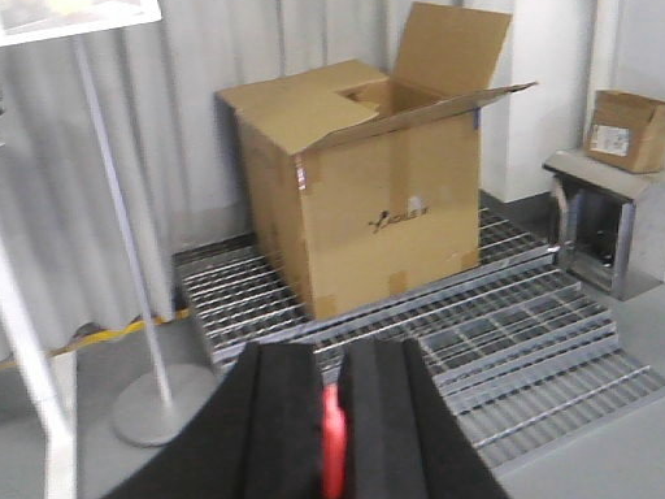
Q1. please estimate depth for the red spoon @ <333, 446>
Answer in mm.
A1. Around 92 millimeters

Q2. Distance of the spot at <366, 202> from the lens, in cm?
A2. Around 148.2 centimeters

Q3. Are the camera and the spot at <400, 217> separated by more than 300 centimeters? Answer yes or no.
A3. No

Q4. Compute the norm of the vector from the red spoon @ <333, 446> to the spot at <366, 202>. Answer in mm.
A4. Around 1399 millimeters

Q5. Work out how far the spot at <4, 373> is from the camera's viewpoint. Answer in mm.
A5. Around 1836 millimeters

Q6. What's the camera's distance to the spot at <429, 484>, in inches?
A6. Around 3.2 inches

